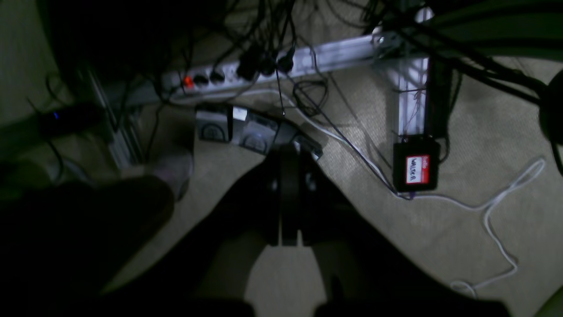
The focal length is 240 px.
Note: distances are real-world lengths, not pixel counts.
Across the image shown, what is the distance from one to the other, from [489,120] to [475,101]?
0.224 feet

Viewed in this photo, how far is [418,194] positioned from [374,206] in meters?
0.14

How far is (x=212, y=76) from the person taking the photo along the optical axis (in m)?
0.55

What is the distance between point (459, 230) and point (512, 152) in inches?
11.13

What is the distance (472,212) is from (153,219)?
3.013 feet

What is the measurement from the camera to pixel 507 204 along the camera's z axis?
72.1cm

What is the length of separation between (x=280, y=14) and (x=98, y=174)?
71.1cm

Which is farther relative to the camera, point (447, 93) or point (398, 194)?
point (398, 194)

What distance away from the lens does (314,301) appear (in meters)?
0.91

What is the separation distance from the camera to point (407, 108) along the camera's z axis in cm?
57.0

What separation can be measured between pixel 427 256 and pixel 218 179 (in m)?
0.76

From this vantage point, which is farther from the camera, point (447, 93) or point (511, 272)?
point (511, 272)

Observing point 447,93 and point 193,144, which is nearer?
point 447,93

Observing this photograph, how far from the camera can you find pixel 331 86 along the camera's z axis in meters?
0.62

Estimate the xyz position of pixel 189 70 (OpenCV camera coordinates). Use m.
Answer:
(-0.226, -0.213, 0.559)

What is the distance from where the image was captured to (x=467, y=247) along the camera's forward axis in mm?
788

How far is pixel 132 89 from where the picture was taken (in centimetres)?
62.7

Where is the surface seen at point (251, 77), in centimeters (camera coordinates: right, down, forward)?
(-7.5, -18.0, 51.5)

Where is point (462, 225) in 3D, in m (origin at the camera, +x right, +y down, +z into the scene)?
(0.568, 0.206, 0.762)

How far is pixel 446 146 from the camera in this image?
0.68 metres

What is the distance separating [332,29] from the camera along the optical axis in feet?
1.87
